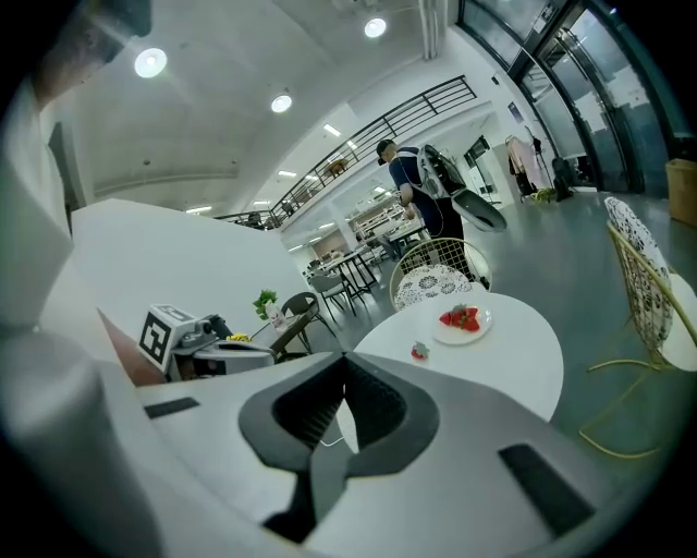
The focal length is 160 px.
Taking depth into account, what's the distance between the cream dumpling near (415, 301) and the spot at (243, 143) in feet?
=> not in view
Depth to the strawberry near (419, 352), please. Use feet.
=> about 1.1 ft
